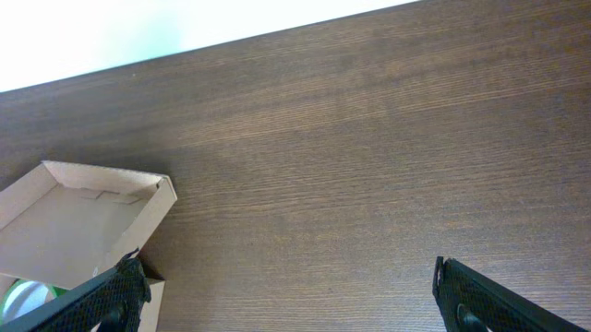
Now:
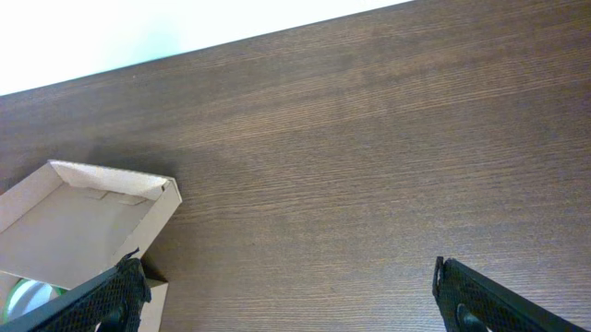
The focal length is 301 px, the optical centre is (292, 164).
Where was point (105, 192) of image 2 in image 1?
[100, 191]
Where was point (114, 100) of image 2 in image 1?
[114, 99]
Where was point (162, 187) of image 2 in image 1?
[157, 185]
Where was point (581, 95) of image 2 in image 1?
[579, 98]
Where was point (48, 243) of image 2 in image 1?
[45, 241]
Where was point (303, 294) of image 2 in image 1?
[301, 294]
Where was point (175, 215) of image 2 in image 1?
[173, 214]
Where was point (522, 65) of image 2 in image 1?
[521, 67]
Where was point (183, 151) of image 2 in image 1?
[182, 150]
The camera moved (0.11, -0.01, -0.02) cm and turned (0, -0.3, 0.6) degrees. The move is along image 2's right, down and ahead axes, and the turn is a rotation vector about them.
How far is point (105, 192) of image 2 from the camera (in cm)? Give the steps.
Same point in image 1: (100, 191)
Lens distortion: small
Corrected for the turn = (100, 191) rotated by (0, 0.3, -0.6) degrees = (103, 193)
Parallax in x = 103 - 105 = -2 px, too small to triangulate
Depth: about 40.3 cm
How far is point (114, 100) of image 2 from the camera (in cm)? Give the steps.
Same point in image 1: (114, 99)
Lens distortion: small
Corrected for the turn = (114, 99) rotated by (0, 0.3, -0.6) degrees = (115, 101)
Parallax in x = 115 - 114 = 1 px, too small to triangulate
Depth: about 46.1 cm
